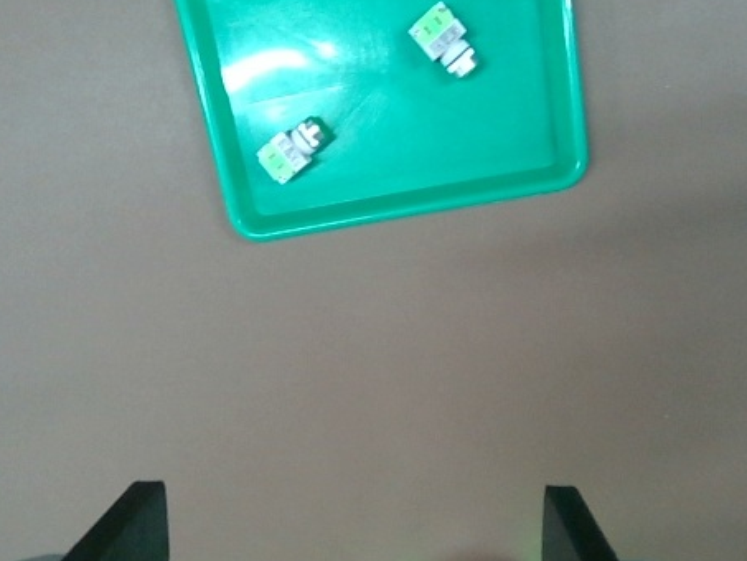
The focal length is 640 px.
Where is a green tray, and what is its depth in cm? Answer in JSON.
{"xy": [297, 23], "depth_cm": 57.6}
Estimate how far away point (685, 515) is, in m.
0.71
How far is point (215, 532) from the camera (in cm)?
73.0
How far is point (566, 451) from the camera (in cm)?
69.2
